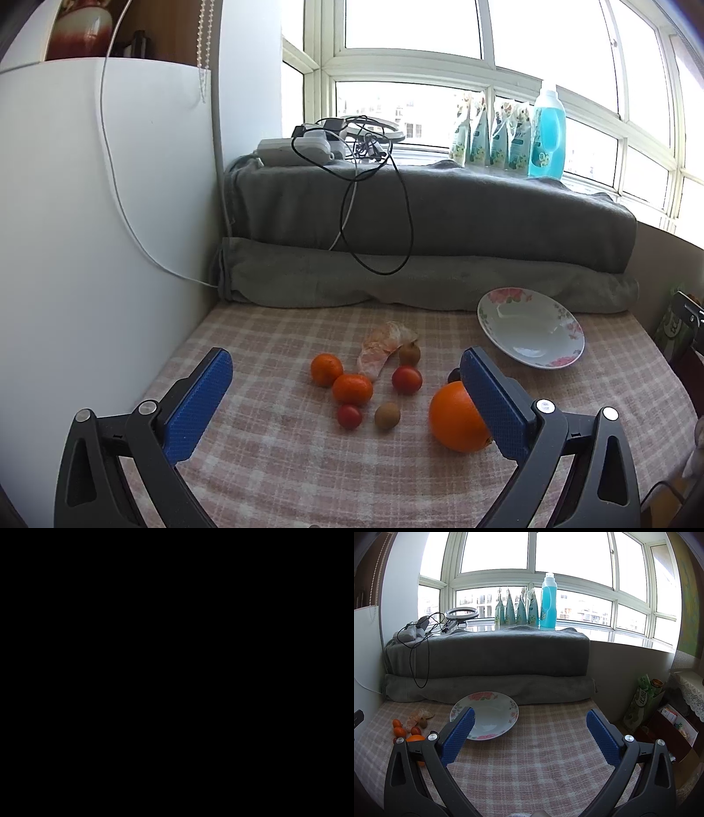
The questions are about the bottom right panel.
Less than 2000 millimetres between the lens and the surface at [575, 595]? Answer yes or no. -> yes
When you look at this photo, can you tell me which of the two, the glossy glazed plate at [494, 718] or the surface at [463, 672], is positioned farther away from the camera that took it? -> The surface at [463, 672] is deeper.
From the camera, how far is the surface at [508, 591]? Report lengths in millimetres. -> Depth: 644 millimetres.
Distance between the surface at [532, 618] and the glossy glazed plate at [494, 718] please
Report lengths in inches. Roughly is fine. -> 23 inches
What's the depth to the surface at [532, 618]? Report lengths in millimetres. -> Roughly 714 millimetres.
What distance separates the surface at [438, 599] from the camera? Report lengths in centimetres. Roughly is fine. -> 82 centimetres.
